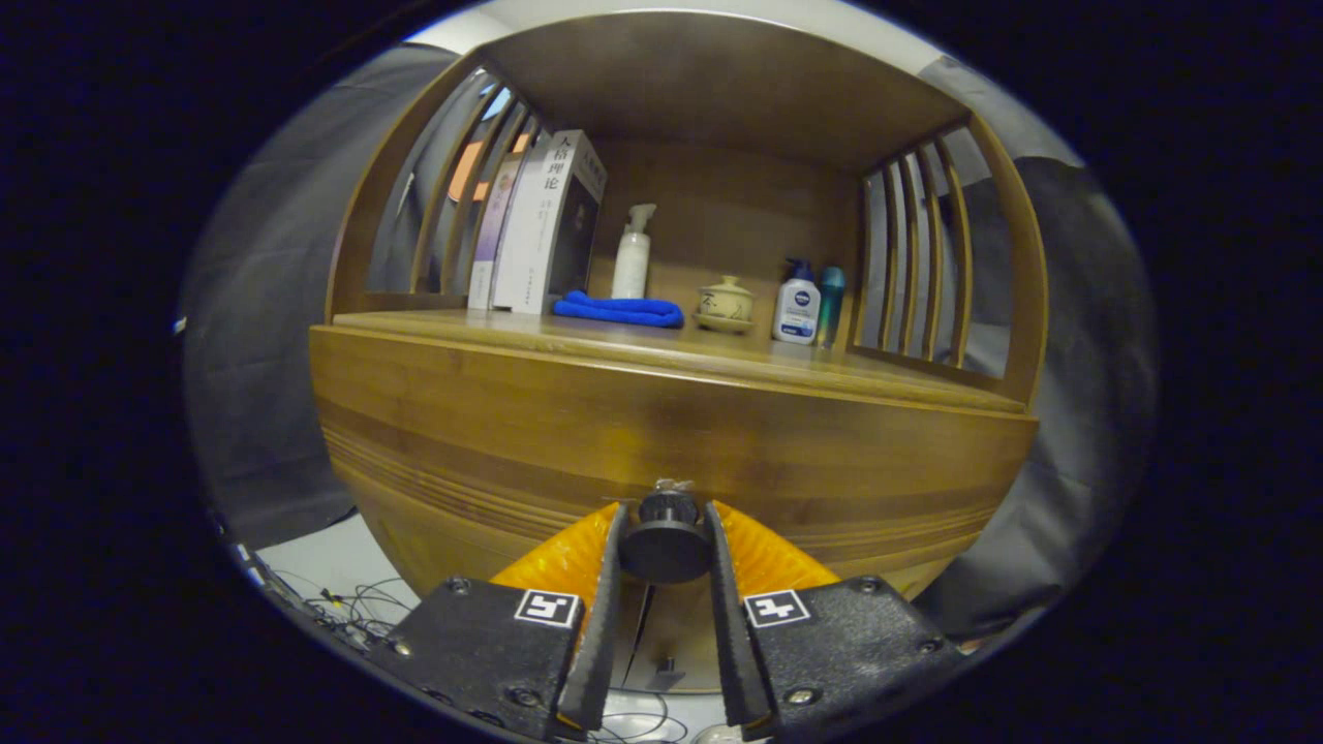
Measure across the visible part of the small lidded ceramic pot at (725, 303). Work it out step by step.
Actual size ≈ 7.1 cm
Edges: (698, 300), (753, 306)
Size in pixels = √((753 − 698)² + (306 − 300)²) = 55 px
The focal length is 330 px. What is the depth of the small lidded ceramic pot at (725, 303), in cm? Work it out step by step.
Distance from the camera = focal length × actual size / size in pixels = 330 × 7.1 / 55 = 42.6 cm
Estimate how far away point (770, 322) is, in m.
0.484
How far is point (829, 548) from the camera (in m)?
0.143
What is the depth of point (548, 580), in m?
0.075
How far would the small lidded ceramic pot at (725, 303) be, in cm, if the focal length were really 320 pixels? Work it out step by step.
Distance from the camera = focal length × actual size / size in pixels = 320 × 7.1 / 55 = 41.3 cm
